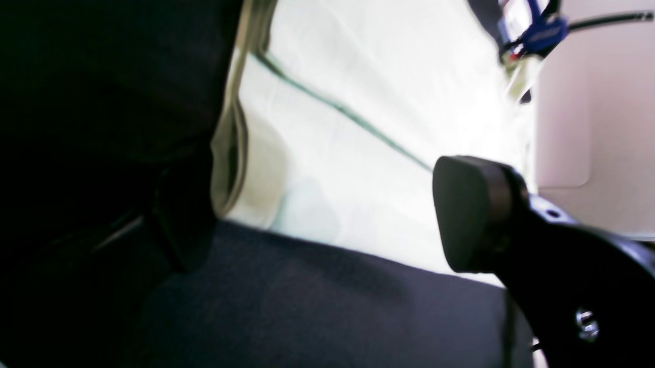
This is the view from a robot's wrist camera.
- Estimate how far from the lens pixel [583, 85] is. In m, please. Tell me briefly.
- Its depth is about 0.576 metres.
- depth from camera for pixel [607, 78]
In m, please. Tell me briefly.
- I'd estimate 0.555 metres.
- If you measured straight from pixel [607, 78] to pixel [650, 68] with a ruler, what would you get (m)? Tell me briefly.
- The distance is about 0.065 metres.
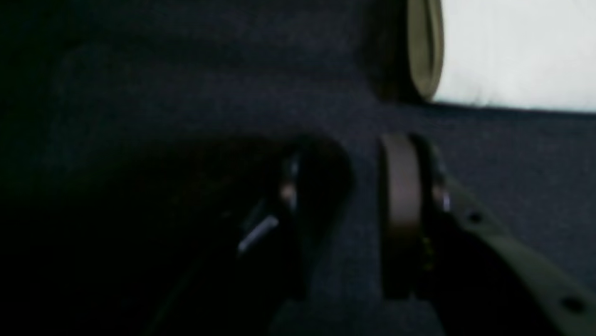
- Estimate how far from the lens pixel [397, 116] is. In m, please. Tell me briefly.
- Its depth is about 0.126 metres.
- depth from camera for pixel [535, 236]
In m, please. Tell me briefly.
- I'd estimate 0.125 metres.
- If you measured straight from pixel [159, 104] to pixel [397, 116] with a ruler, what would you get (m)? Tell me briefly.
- The distance is about 0.074 metres.
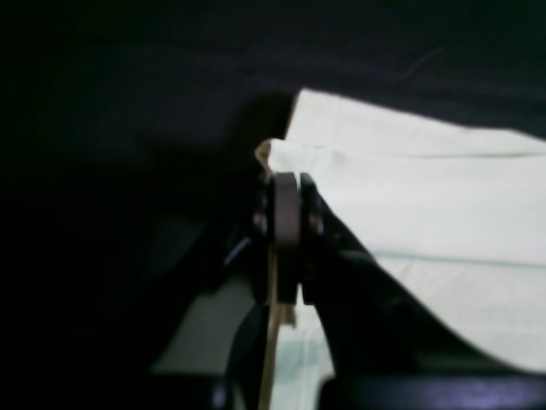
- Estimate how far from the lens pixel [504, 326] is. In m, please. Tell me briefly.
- Its depth is about 0.175 metres.
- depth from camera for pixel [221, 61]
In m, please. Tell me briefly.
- I'd estimate 0.167 metres.
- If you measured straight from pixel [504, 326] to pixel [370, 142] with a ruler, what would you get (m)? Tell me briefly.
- The distance is about 0.135 metres.
